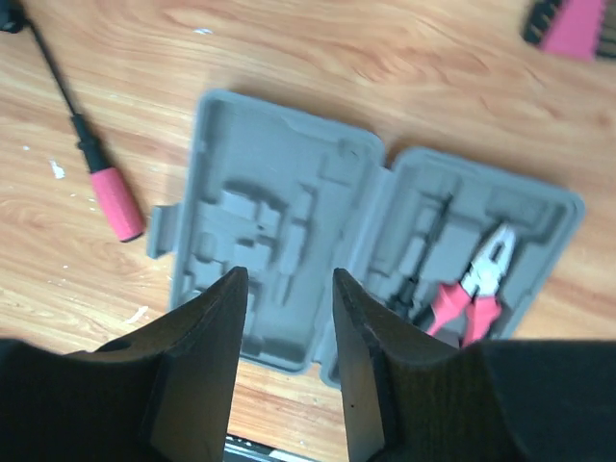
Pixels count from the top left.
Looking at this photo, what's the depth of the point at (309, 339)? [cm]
about 31.2 centimeters
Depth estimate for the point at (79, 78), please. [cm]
about 26.2 centimeters
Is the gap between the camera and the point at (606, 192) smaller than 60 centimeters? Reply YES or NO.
YES
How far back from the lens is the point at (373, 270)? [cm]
about 27.4 centimeters
